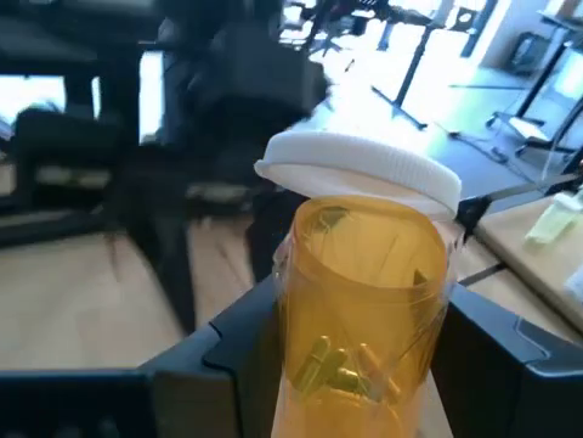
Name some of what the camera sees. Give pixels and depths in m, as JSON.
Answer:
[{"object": "orange medicine bottle", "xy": [362, 303], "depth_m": 0.082}, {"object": "white cap", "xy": [361, 173], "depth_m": 0.087}]

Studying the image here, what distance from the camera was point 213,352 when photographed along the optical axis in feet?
0.209

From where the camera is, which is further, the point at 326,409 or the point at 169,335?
the point at 169,335

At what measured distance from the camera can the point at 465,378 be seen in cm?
7.4

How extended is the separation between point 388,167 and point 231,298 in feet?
1.287

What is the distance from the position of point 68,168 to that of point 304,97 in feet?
0.365

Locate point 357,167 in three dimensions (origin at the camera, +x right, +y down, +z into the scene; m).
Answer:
(0.015, -0.012, 0.087)

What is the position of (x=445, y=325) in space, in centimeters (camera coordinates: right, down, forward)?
(3.3, 2.3, 8.2)

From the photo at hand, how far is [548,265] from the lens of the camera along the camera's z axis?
38.9 centimetres

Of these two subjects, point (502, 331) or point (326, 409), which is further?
point (326, 409)

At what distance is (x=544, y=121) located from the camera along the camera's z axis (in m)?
3.677

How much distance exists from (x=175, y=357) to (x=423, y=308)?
0.050 m

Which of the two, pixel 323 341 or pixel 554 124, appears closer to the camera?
pixel 323 341

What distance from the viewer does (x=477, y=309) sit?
7.7 centimetres

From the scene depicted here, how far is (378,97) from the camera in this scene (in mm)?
3548

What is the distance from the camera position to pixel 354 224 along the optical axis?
0.091 metres

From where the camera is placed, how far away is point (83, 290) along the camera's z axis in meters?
0.423

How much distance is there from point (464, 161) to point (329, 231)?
10.271 feet
